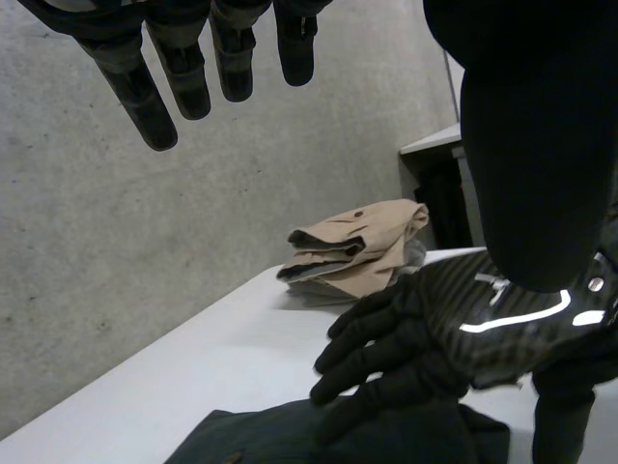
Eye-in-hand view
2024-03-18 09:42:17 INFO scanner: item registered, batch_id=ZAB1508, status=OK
> Where along the depth axis is the dark cloth located at [281, 435], counting from the camera (centimetres)?
35.1
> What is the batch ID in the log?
The batch ID is ZAB1508.
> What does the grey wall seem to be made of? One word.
Concrete
> What's the depth to the spot at [13, 99] (centimetres)?
58.2
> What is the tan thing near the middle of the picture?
It looks like a folded piece of fabric or clothing.
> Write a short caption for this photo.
Black robotic hands reach over a white table with folded fabric on it.
